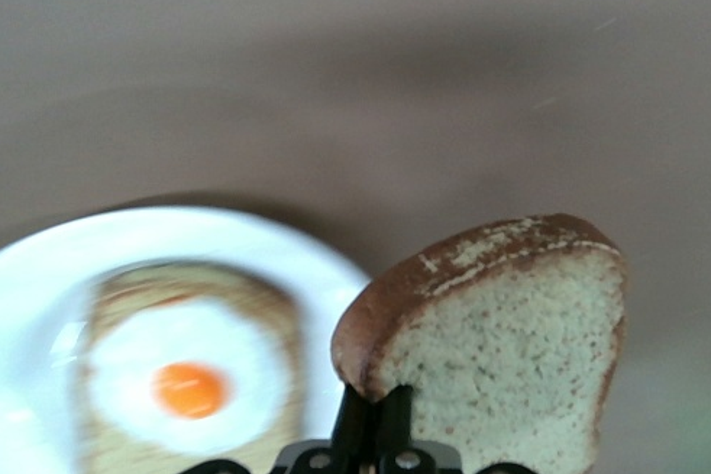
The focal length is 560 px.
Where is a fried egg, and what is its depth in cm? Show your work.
Pixel: (190, 376)
Edge pixels: (112, 329), (270, 426)
Span in the image = sqrt((270 - 112)^2 + (426 - 329)^2) = 185 px
Physical span ≈ 9.7 cm
Distance from the camera = focal length * physical span / span in the image = 560 * 9.7 / 185 = 29.4 cm
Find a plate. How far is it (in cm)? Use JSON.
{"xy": [19, 303], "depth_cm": 24.2}
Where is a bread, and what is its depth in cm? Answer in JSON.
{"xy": [503, 321], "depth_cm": 17.4}
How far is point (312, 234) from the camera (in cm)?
29.0
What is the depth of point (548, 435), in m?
0.212
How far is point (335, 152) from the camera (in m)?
0.274
